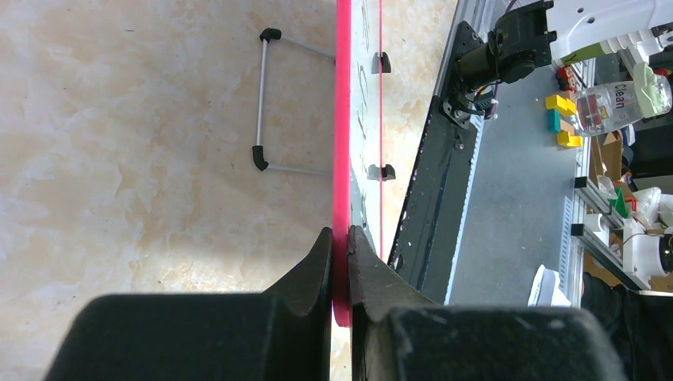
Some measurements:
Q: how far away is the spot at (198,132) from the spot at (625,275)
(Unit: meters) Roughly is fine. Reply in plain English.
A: It's about 1.07 m.
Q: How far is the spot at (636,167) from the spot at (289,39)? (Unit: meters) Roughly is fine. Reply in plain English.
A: 4.88 m
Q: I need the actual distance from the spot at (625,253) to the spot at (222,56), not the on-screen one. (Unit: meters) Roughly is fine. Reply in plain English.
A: Around 1.09 m, point to point.
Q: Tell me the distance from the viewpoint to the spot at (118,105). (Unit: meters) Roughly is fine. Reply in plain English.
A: Its depth is about 0.29 m.
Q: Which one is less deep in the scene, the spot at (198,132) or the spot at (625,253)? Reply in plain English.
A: The closer one is the spot at (198,132).
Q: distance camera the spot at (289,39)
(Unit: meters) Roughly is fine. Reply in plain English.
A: The depth is 0.39 m.
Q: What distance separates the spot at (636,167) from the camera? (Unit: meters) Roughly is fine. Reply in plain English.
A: The camera is 3.87 m from the spot at (636,167).
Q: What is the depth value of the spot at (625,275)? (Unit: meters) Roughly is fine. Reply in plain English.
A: The spot at (625,275) sits about 0.88 m away.
